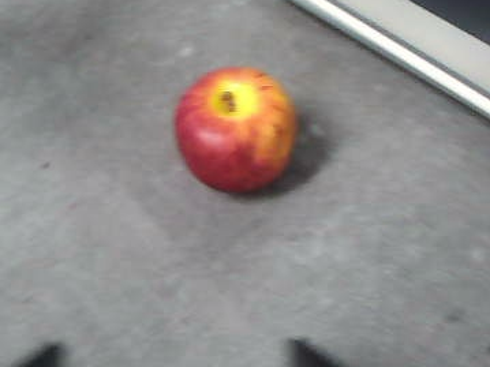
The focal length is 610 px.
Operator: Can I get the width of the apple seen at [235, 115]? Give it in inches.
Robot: 2.7 in.
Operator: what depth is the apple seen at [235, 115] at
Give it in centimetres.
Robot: 34.9 cm.
